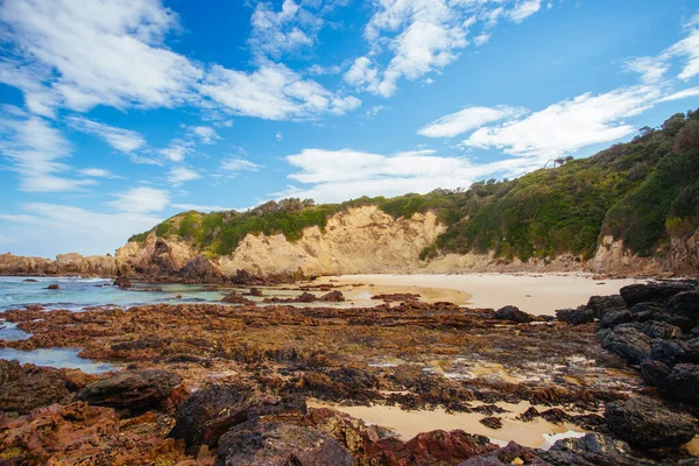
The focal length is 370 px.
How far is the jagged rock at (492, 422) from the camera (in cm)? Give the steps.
Edges: (479, 420), (502, 425)
Physical size ~ 32.5 cm
Size in the image = sqrt((502 - 479)**2 + (425 - 420)**2) = 24 px
Distance from the camera = focal length * physical size / size in the image = 370 * 32.5 / 24 = 501.0 cm
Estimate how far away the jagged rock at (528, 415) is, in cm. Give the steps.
Edges: (518, 419), (537, 409)
Physical size ~ 30.5 cm
Size in the image = sqrt((537 - 518)**2 + (419 - 409)**2) = 21 px
Distance from the camera = focal length * physical size / size in the image = 370 * 30.5 / 21 = 537.4 cm
